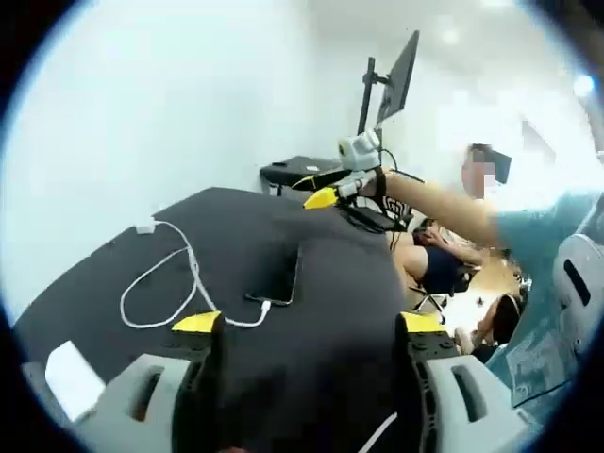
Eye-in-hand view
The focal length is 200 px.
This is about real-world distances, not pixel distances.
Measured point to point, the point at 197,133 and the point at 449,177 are 278.1 cm apart.
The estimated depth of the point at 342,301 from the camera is 31.8 cm.
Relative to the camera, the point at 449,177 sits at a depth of 210.0 cm.
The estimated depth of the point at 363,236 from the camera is 55.8 cm.
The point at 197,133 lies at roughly 59.7 cm from the camera.
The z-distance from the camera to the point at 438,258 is 100.5 cm.
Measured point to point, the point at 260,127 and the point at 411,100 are 193.3 cm apart.
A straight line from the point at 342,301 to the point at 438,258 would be 101.3 cm long.
